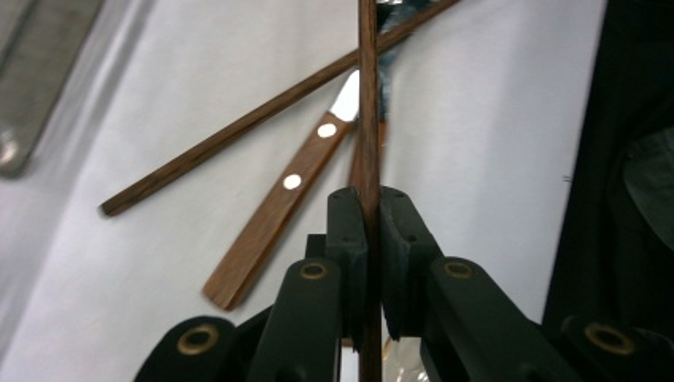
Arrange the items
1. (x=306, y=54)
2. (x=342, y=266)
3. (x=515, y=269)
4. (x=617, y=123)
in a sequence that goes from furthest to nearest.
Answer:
(x=617, y=123)
(x=306, y=54)
(x=515, y=269)
(x=342, y=266)

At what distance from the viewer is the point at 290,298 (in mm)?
63

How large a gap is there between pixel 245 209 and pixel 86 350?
0.092 meters

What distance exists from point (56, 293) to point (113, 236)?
0.035 m

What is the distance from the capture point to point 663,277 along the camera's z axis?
202 millimetres

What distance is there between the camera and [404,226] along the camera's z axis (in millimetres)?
82

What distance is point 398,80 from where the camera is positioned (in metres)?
0.167

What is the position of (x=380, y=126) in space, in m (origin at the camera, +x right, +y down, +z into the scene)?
(0.021, -0.030, 0.162)

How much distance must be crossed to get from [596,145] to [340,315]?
8.91 inches

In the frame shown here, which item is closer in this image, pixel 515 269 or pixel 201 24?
pixel 515 269

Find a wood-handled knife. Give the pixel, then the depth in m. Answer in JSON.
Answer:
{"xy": [274, 212], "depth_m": 0.148}

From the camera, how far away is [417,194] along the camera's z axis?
0.513ft

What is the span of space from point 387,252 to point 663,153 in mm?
222

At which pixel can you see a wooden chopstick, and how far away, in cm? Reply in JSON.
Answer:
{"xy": [366, 96], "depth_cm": 10.5}

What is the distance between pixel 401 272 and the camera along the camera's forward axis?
2.98 inches

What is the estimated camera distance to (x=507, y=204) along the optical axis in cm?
15.4

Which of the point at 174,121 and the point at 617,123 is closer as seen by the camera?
the point at 174,121

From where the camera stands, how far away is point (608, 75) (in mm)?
218

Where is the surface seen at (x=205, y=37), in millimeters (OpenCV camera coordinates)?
(-67, -79, 176)
